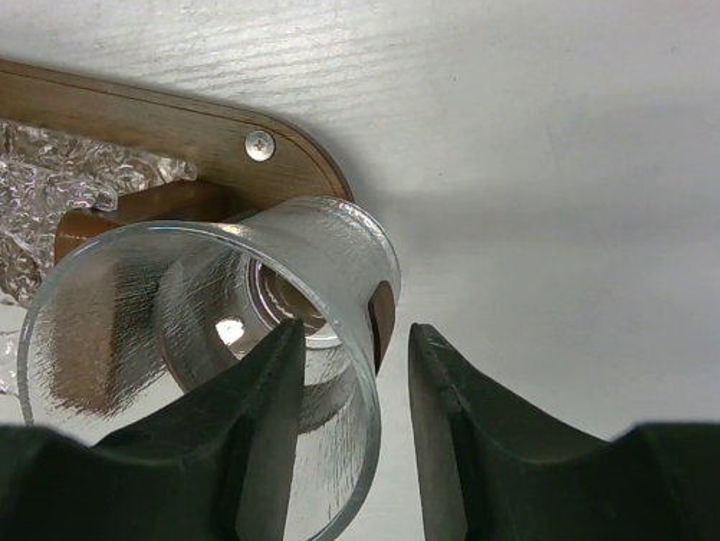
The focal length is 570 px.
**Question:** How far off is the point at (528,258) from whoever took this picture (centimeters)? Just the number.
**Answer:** 23.8

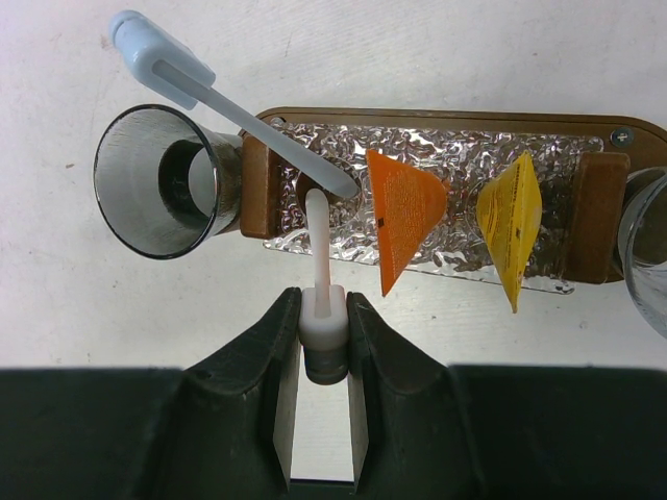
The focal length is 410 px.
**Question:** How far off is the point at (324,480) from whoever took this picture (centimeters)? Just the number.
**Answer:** 38.2

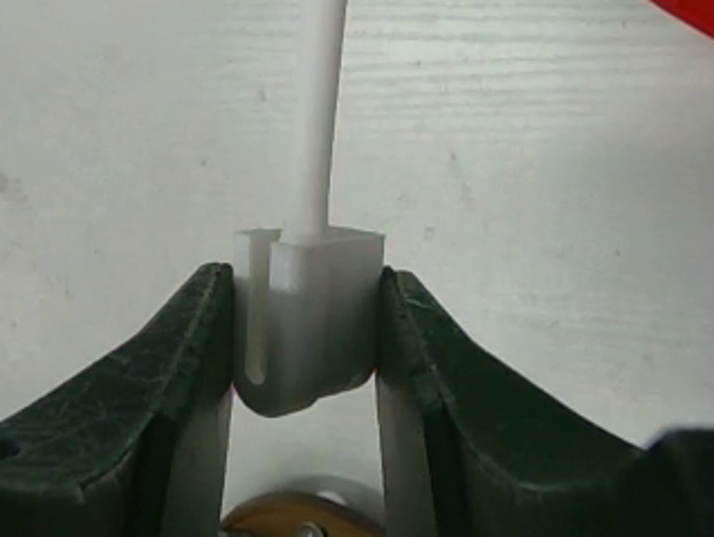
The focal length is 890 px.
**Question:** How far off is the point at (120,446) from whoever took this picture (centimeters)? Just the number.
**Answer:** 7.6

